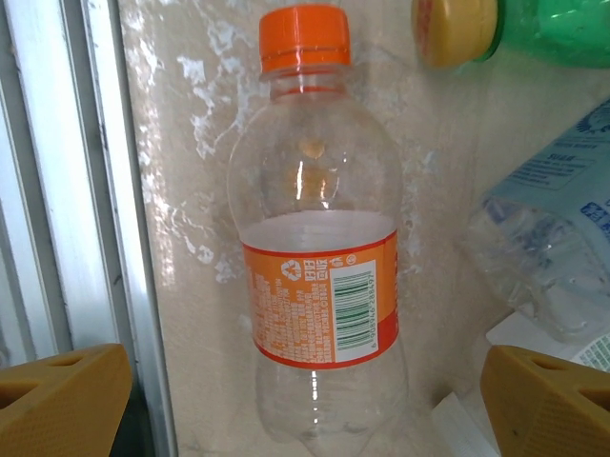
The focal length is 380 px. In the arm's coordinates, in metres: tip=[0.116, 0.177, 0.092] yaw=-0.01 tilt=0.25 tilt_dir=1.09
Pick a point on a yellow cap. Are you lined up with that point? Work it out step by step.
Yellow cap: at (461, 30)
Spot straight below the gripper: (296, 312)
Offset right in the picture ≈ 0.053 m
Offset up in the picture ≈ 0.088 m
Picture right, in the arm's axes = (cos(yaw), sin(yaw)) = (cos(-0.01), sin(-0.01)) = (1.000, -0.010)
Picture up, in the arm's axes = (-sin(yaw), cos(yaw)) = (0.010, 1.000)
Move = offset right × picture right + offset up × picture up = 0.053 × (1.000, -0.010) + 0.088 × (0.010, 1.000) = (0.054, 0.087) m
Target = tip + move = (0.116, 0.177) + (0.054, 0.087) = (0.170, 0.264) m
Length of the move = √(0.054² + 0.087²) = 0.102 m
Lined up (within 0.02 m)? 0.102 ≥ 0.02, so no
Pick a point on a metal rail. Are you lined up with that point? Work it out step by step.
Metal rail: at (76, 238)
Spot straight below the gripper: (296, 312)
Offset right in the picture ≈ -0.093 m
Offset up in the picture ≈ 0.011 m
Picture right, in the arm's axes = (cos(yaw), sin(yaw)) = (cos(-0.01), sin(-0.01)) = (1.000, -0.010)
Picture up, in the arm's axes = (-sin(yaw), cos(yaw)) = (0.010, 1.000)
Move = offset right × picture right + offset up × picture up = -0.093 × (1.000, -0.010) + 0.011 × (0.010, 1.000) = (-0.093, 0.012) m
Target = tip + move = (0.116, 0.177) + (-0.093, 0.012) = (0.023, 0.189) m
Length of the move = √((-0.093)² + 0.012²) = 0.094 m
Lined up (within 0.02 m)? 0.094 ≥ 0.02, so no
